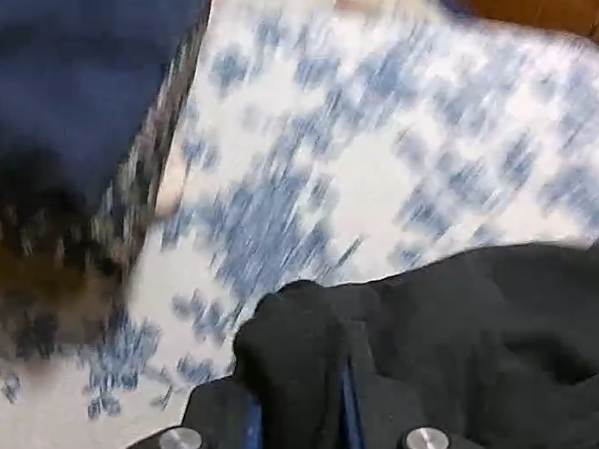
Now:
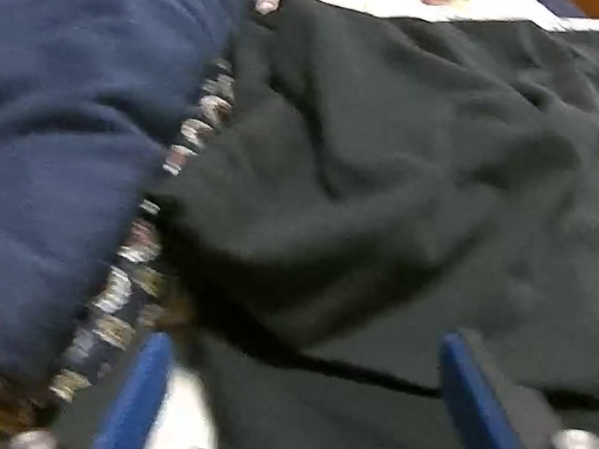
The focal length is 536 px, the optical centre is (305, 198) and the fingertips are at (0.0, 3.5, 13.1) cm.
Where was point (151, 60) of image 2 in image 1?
[154, 15]
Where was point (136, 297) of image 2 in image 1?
[139, 177]
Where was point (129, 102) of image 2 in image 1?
[141, 41]
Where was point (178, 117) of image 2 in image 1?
[168, 62]
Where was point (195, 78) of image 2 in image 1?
[178, 38]
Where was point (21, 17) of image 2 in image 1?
out of view
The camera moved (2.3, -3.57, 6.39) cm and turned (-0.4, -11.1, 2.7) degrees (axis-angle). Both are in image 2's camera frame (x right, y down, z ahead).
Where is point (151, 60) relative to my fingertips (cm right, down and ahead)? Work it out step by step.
Match in image 1: (154, 15)
Lens distortion: large, but it has little effect on this depth
Corrected for the turn = (154, 15) rotated by (0.4, 11.1, -2.7) degrees = (253, 22)
Parallax in x = 253 - 151 = 102 px
Pixels from centre = 253 - 305 = -52 px
Depth = (focal length * move right - pixels from centre * move ahead) / parallax = (536 * 2.3 - (-52) * 6.39) / 102 = (1232.8 - (-332.28)) / 102 = 1565.08 / 102 = 15.3 cm
Right of the camera ≈ -4.6 cm
Down from the camera ≈ -4.2 cm
Offset = (right, down, depth) - fingertips = (-4.6, -4.2, 15.3) - (0.0, 3.5, 13.1) = (-4.6, -7.7, 2.2) cm
Between the fingers? no
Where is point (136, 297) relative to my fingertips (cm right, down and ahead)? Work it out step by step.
Match in image 1: (139, 177)
Lens distortion: small
Corrected for the turn = (139, 177) rotated by (0.4, 11.1, -2.7) degrees = (247, 179)
Parallax in y = 179 - 297 = -118 px
Pixels from centre = 179 - 198 = -19 px
Depth = (focal length * move down - pixels from centre * move ahead) / parallax = (536 * (-3.57) - (-19) * 6.39) / (-118) = (-1913.52 - (-121.41)) / (-118) = -1792.11 / (-118) = 15.2 cm
Right of the camera ≈ -5.0 cm
Down from the camera ≈ 2.9 cm
Offset = (right, down, depth) - fingertips = (-5.0, 2.9, 15.2) - (0.0, 3.5, 13.1) = (-5.0, -0.6, 2.1) cm
Between the fingers? no
